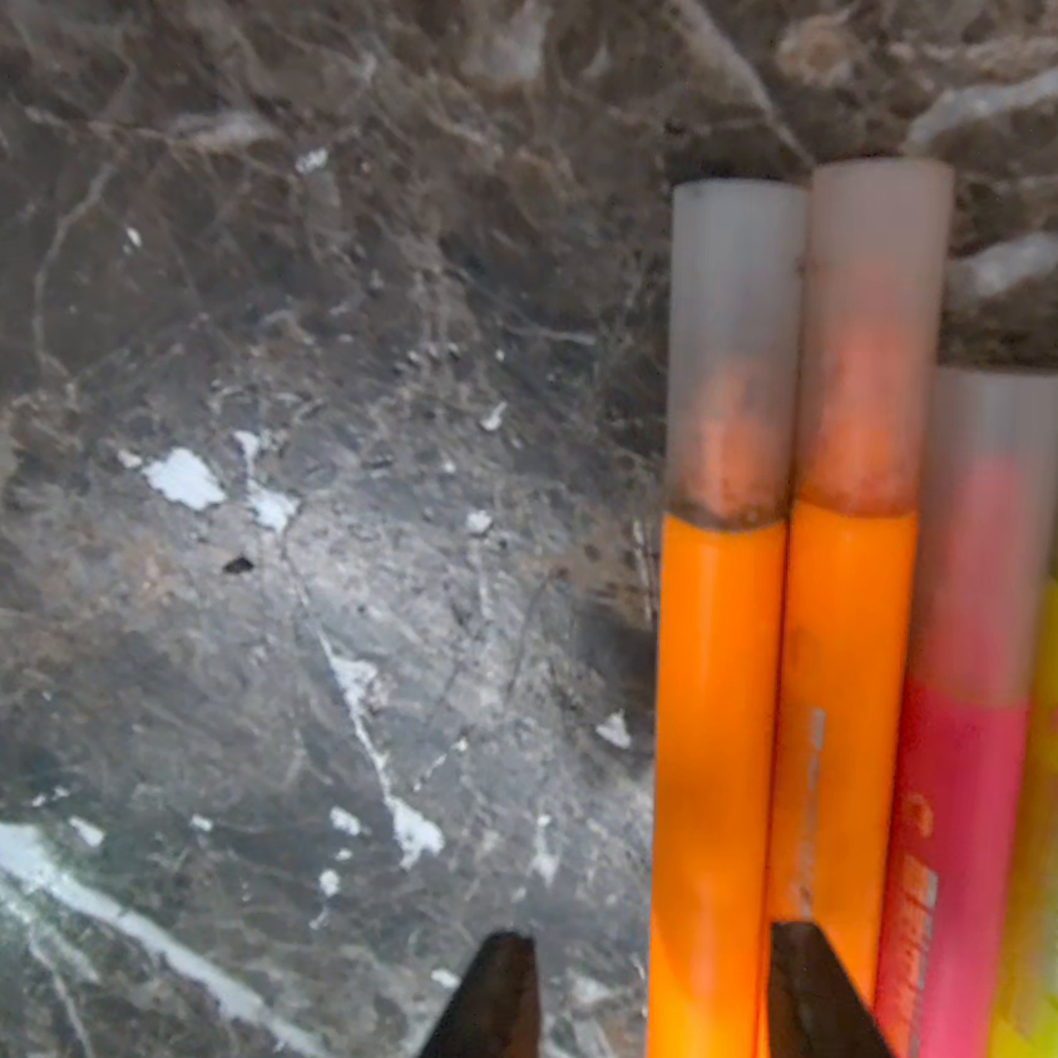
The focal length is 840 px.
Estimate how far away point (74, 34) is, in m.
0.10
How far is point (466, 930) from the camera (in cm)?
12.8
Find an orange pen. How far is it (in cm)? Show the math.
Position in the image: (884, 204)
Edge pixels: (787, 571), (911, 583)
Span in the image = √((911 - 787)² + (583 - 571)²) = 125 px
True span ≈ 1.4 cm
Distance from the camera = focal length × true span / span in the image = 840 × 1.4 / 125 = 9.4 cm
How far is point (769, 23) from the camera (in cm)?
9.7
